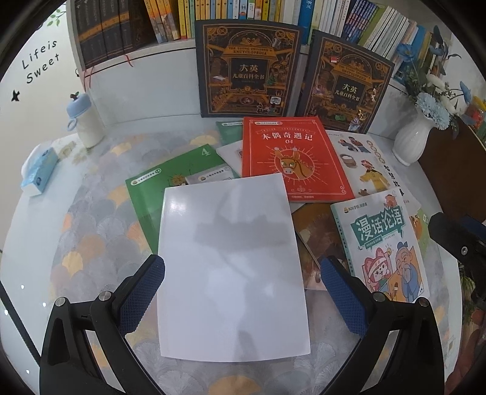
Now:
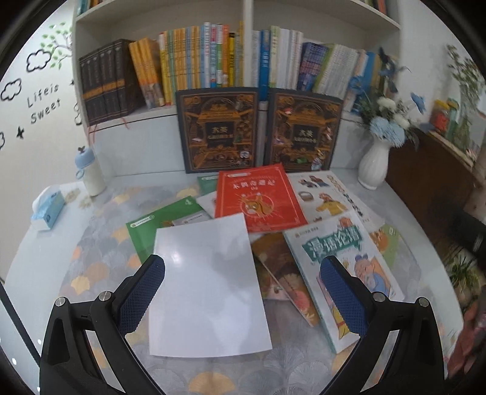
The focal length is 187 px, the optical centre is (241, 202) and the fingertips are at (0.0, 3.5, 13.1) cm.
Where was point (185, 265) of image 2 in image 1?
[201, 238]
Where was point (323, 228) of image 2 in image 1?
[371, 205]
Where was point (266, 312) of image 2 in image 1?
[307, 306]
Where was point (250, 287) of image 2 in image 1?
[286, 272]
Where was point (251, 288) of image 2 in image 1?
[287, 274]
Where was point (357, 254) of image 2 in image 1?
[399, 241]
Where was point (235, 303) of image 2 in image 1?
[266, 292]
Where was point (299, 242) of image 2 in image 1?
[348, 219]
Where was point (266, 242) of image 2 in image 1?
[309, 214]
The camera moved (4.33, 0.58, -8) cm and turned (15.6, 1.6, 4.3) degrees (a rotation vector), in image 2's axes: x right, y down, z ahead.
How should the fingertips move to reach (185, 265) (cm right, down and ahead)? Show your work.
Match in image 1: (201, 238)
Lens distortion: too large to triangulate
Estimated depth ~ 27.5 cm
Right of the camera ~ -8.8 cm
Down from the camera ~ 10.0 cm
Offset = (right, down, depth) - fingertips = (-8.8, 10.0, 27.5) - (0.0, 3.5, 13.1) = (-8.8, 6.5, 14.4) cm
If I closed now, would that point be between the fingertips? no
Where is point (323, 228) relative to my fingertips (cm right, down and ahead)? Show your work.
Match in image 1: (371, 205)
Lens distortion: too large to triangulate
Estimated depth ~ 30.5 cm
Right of the camera ~ 14.4 cm
Down from the camera ~ 4.6 cm
Offset = (right, down, depth) - fingertips = (14.4, 4.6, 30.5) - (0.0, 3.5, 13.1) = (14.4, 1.1, 17.4) cm
If I closed now, would that point be between the fingertips? no
